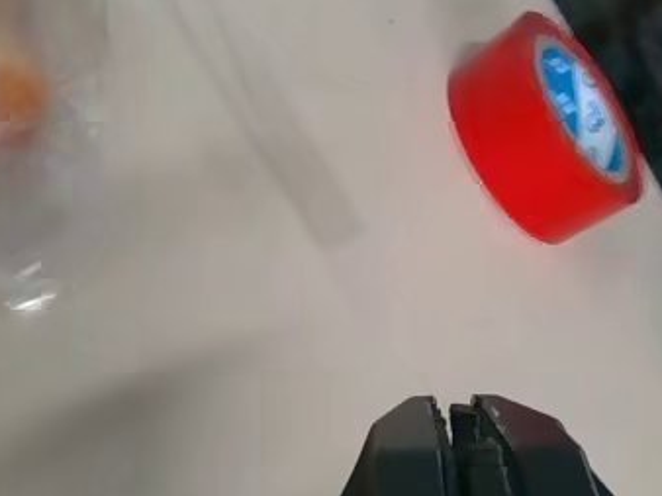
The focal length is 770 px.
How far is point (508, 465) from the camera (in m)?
0.08
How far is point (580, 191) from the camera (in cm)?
36.7
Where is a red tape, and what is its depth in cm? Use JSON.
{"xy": [543, 126], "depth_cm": 35.5}
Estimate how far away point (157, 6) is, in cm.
23.5
